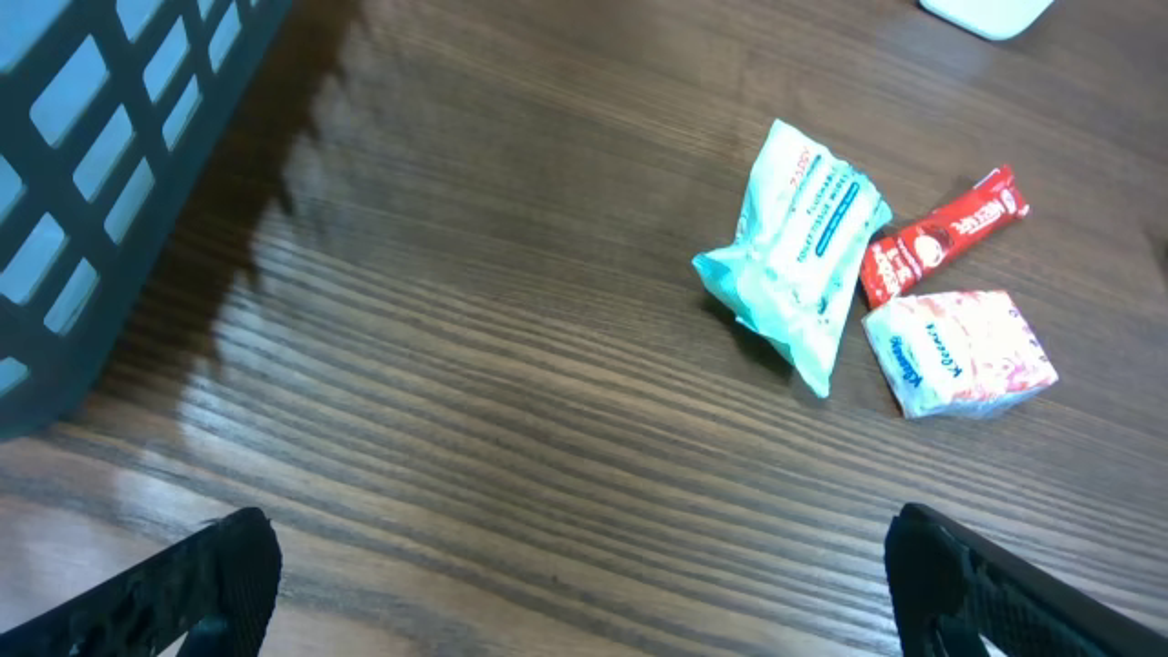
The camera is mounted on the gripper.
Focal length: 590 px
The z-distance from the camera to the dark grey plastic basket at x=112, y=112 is 15 cm.
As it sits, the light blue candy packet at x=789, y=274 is 4 cm tall.
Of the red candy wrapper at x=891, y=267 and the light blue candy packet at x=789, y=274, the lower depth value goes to the light blue candy packet.
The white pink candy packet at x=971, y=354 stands 3 cm high.
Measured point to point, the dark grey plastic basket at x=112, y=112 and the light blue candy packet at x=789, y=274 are 24 cm apart.
